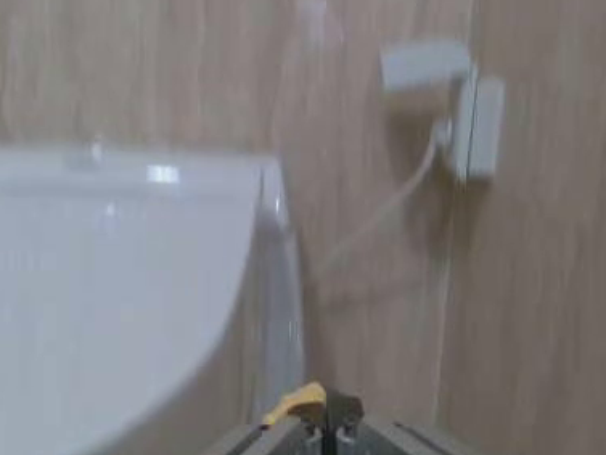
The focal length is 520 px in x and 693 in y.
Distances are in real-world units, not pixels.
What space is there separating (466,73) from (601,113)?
0.23 m

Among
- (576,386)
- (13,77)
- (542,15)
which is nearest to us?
(576,386)

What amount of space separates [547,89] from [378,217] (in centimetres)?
31.2

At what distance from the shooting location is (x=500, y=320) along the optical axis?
0.63 metres

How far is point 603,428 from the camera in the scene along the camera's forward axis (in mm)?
419

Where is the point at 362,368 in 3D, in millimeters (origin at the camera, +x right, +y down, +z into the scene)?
(94, 169, 823)

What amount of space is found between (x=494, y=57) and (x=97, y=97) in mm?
564

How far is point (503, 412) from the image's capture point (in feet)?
1.98

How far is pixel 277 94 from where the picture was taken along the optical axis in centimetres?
78.5

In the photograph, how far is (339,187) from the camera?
2.632 ft

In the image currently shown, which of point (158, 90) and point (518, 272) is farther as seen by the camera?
point (158, 90)

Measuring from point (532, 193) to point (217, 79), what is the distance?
0.46m

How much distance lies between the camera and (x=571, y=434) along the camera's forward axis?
46.5 centimetres

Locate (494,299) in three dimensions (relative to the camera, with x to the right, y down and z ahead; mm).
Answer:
(240, 68, 649)

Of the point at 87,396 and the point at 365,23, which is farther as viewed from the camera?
the point at 365,23

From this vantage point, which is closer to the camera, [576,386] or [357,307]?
[576,386]

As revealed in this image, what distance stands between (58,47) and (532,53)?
64.2 cm

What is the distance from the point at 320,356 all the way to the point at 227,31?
1.309 ft

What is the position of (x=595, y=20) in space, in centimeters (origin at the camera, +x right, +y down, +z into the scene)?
(26.0, -13.8, 46.3)

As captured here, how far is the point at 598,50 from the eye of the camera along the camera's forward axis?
455mm

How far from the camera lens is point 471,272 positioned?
0.72 meters

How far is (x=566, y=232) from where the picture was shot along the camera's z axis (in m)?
0.49

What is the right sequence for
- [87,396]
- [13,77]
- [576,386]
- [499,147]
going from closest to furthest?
[87,396] < [576,386] < [499,147] < [13,77]
